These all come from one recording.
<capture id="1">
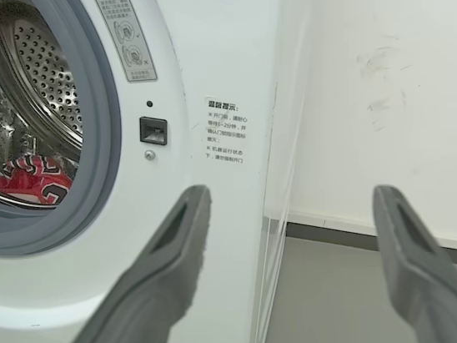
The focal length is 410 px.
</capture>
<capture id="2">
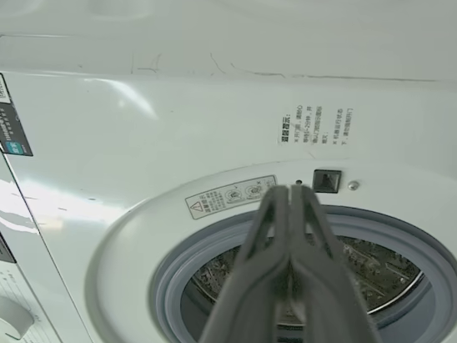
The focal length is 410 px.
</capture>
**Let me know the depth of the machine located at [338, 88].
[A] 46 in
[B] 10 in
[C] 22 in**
B

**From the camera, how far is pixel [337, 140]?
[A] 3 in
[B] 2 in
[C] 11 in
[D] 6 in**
C

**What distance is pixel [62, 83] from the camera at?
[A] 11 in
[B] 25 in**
A

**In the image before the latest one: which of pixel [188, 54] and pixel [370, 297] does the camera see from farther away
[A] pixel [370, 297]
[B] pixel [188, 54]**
A

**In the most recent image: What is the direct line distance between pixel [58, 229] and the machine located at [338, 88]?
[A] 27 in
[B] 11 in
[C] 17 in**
B

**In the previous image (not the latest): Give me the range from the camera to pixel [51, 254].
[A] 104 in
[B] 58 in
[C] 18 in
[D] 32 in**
C

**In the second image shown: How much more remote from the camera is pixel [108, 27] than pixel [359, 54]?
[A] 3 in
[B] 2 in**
B

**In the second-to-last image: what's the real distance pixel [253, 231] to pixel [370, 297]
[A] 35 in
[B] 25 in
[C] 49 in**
B

